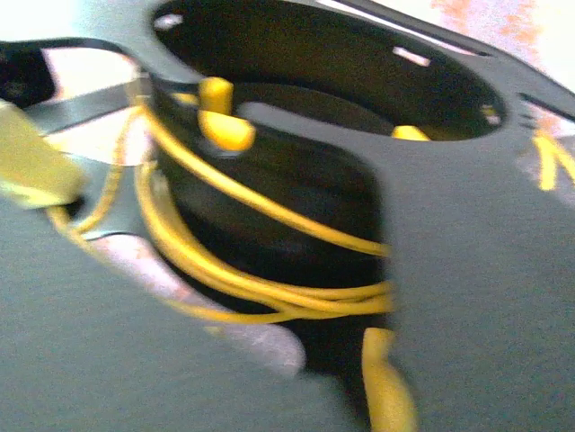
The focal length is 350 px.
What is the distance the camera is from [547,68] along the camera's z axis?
43.6 cm

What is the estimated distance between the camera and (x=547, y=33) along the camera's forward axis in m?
0.413

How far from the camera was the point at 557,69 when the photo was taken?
0.431 meters

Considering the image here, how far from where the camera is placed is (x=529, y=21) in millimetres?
415

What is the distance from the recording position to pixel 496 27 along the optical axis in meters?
0.436
